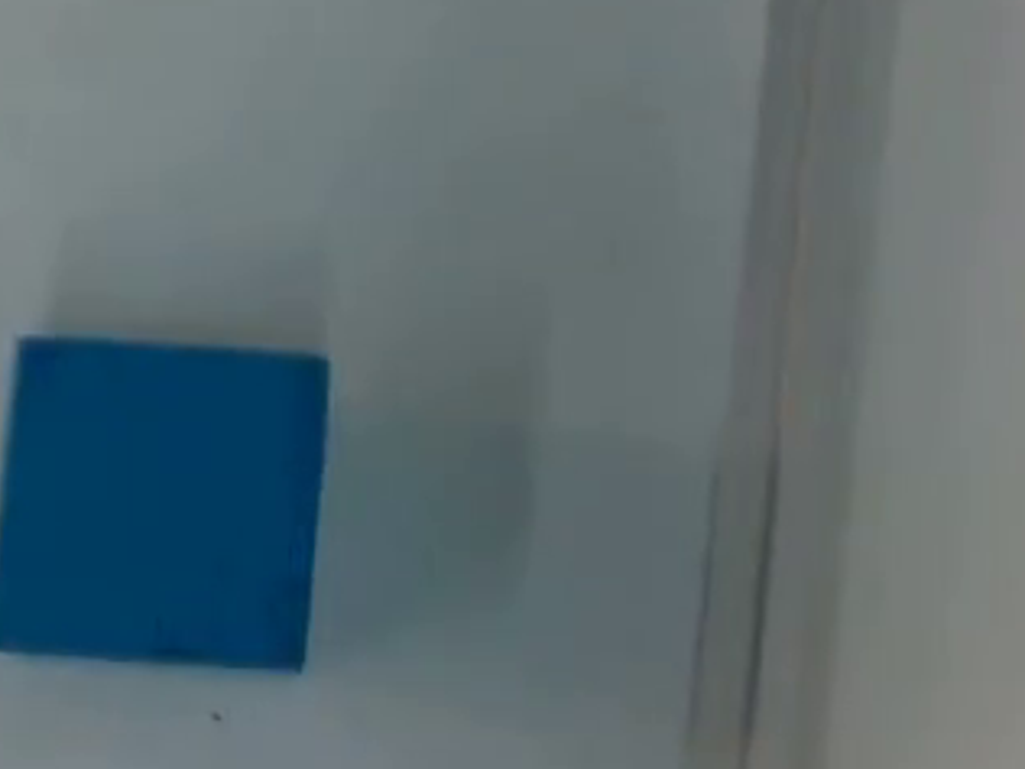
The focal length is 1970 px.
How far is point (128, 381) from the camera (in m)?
0.302
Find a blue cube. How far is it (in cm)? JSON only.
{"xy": [160, 504], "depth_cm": 29.9}
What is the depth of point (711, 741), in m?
0.346
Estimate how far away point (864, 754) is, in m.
0.349
